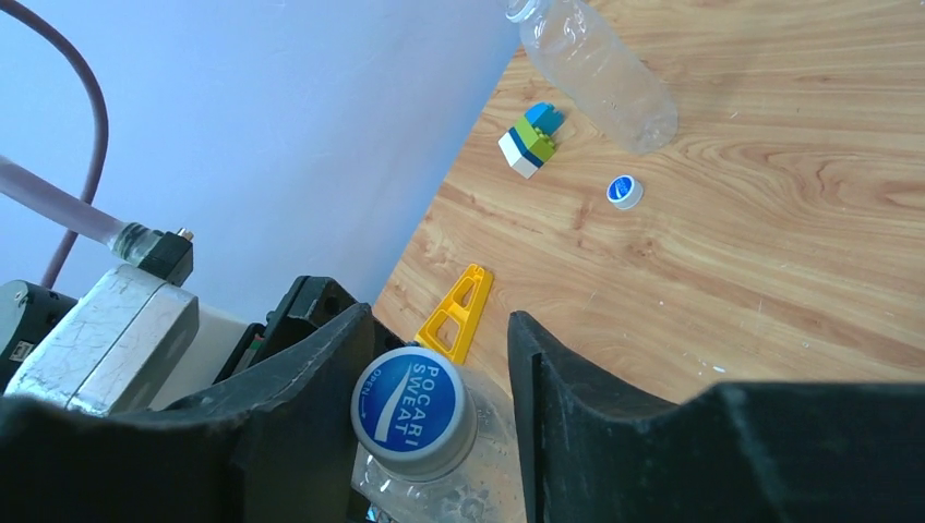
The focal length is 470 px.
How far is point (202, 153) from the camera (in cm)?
62.4
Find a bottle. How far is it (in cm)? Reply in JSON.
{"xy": [579, 55], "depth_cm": 36.2}
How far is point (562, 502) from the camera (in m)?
0.07
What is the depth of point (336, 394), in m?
0.10
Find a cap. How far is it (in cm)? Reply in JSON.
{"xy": [412, 408], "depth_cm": 11.3}
